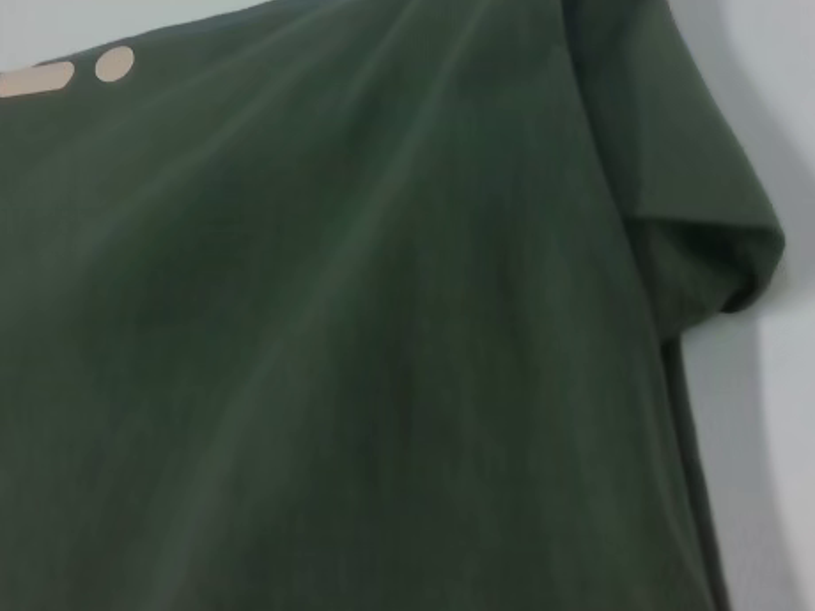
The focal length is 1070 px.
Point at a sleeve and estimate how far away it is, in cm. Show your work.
Pixel: (706, 238)
Edge pixels: (586, 116), (700, 76)
Size in the image = √((700 - 586)² + (116 - 76)²) = 121 px
Real size ≈ 2.8 cm
Depth = focal length · real size / size in the image = 1070 · 2.8 / 121 = 24.8 cm
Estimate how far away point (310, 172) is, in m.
0.26
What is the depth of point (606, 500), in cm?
20.1
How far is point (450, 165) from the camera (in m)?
0.24
